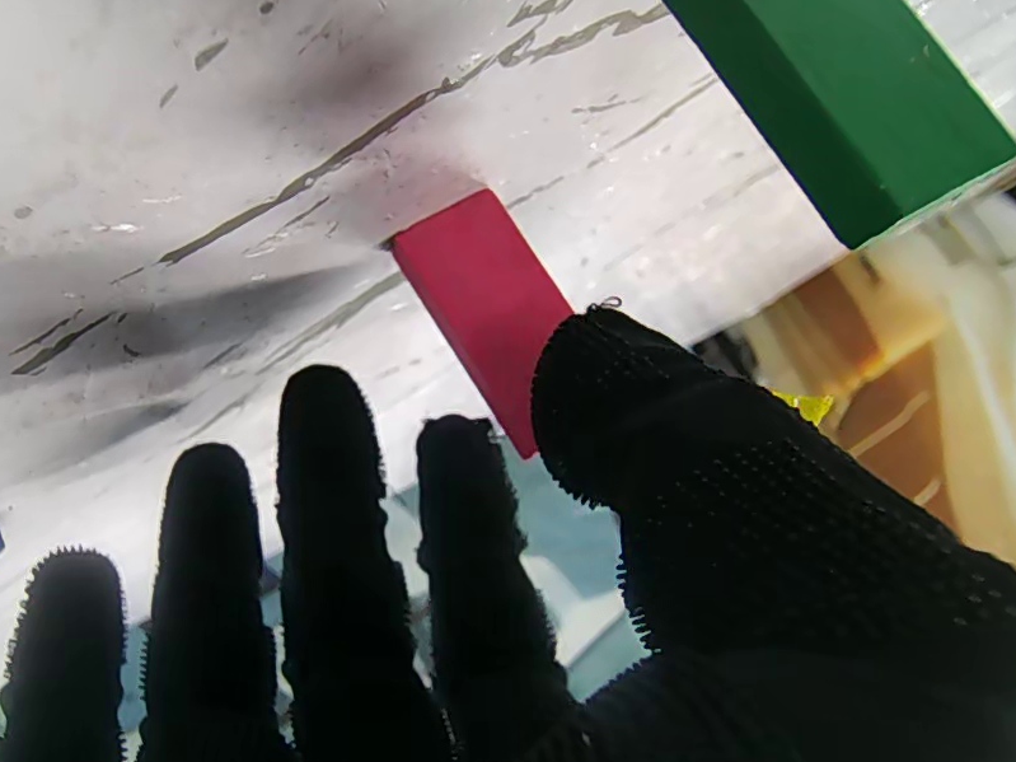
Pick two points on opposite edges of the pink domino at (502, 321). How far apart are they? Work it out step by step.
True span ≈ 2.0 cm
Edges: (454, 352), (557, 286)
Span in pixels = sqrt((557 - 454)^2 + (352 - 286)^2) = 122 px
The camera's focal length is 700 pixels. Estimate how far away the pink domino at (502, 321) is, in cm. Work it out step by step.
Distance = focal length * true span / span in pixels = 700 * 2.0 / 122 = 11.5 cm
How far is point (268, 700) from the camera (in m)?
0.11
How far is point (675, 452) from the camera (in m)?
0.07
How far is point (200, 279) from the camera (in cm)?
9.1
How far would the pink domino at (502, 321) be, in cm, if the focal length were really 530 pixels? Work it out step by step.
Distance = focal length * true span / span in pixels = 530 * 2.0 / 122 = 8.7 cm
